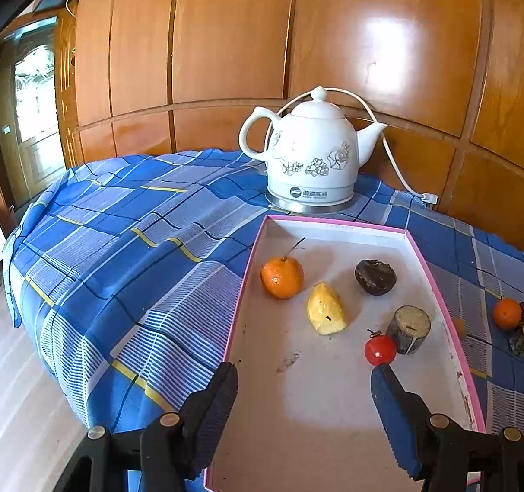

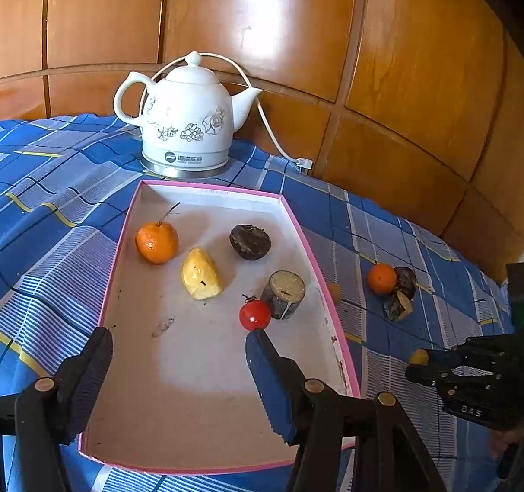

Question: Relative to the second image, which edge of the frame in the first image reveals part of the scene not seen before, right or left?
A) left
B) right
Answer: A

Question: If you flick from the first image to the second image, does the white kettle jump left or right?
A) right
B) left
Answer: B

